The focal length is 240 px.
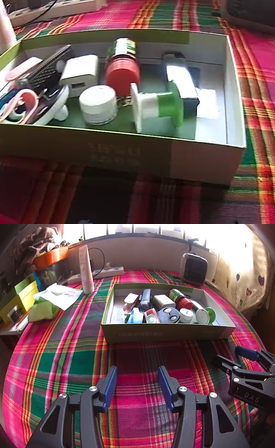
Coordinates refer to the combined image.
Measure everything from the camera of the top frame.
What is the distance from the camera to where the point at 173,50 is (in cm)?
23.5

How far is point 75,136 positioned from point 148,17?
1.001 ft

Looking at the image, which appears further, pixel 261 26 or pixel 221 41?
pixel 261 26

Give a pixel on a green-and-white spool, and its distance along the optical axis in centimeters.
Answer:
[158, 106], 15.3 centimeters

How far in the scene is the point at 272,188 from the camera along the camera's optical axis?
0.405ft

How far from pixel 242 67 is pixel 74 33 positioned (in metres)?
0.185

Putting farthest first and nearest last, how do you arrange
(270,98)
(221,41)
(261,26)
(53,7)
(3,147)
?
(53,7) > (261,26) > (221,41) > (270,98) > (3,147)

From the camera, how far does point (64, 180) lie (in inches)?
5.62

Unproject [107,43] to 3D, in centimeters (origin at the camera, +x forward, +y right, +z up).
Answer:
(24.7, -3.3, 7.5)

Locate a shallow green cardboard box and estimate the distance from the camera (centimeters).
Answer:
(101, 148), 13.0 centimeters

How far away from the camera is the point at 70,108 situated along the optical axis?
0.195 meters

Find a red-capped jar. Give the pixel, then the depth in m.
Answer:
[123, 68], 0.182 m

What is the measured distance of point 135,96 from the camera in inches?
5.84

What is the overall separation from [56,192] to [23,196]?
26 millimetres

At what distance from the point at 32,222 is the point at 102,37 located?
7.56 inches

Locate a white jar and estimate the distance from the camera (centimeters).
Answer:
(98, 104), 16.6 centimeters

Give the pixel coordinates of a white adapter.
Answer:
(80, 74)

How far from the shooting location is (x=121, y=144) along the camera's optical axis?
0.123 metres

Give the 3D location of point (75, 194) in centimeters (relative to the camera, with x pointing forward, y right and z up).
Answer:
(13.4, -3.9, -4.9)

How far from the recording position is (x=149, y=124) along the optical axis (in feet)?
0.566

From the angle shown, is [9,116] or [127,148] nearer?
[127,148]

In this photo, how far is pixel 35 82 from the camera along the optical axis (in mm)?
202
